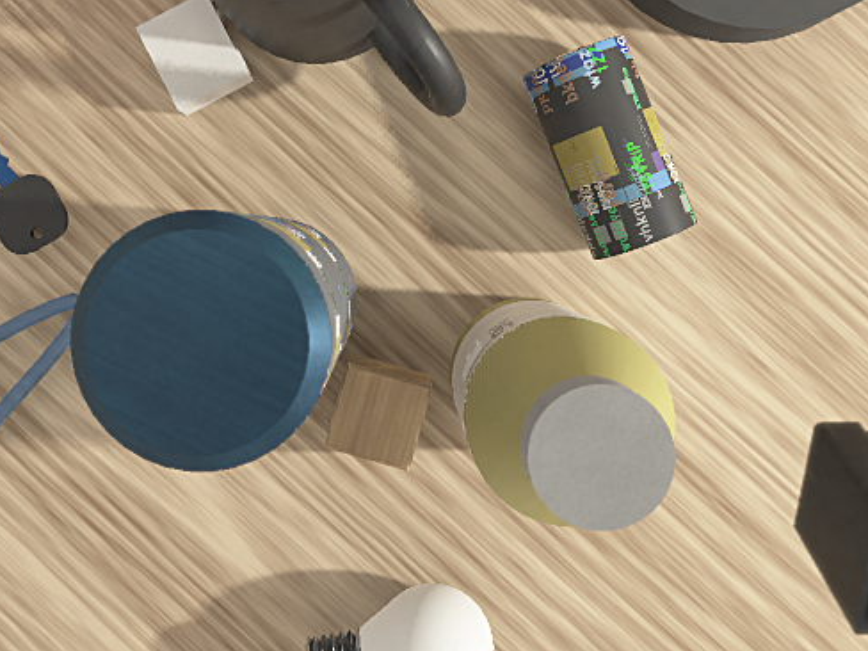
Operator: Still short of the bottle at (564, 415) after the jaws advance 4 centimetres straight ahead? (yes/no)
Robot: yes
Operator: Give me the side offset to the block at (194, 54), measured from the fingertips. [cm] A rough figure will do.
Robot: left 5 centimetres
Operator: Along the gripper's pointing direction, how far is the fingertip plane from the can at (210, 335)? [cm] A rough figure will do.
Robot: about 8 centimetres
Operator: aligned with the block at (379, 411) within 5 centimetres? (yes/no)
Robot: no
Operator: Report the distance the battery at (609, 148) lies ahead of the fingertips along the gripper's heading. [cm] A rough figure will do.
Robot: about 18 centimetres
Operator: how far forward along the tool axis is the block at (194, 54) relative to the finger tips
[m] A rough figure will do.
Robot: about 0.22 metres
